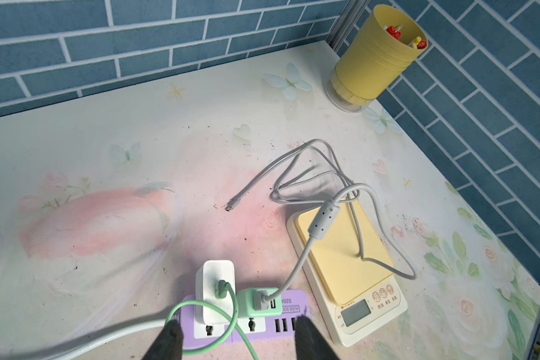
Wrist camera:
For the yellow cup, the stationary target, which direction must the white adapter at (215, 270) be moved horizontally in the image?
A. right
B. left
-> A
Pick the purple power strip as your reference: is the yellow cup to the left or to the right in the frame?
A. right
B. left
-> A
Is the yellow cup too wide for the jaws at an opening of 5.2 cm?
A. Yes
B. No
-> A
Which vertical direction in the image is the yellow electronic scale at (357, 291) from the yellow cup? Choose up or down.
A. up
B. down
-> B
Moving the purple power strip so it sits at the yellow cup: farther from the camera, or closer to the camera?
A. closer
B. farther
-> B
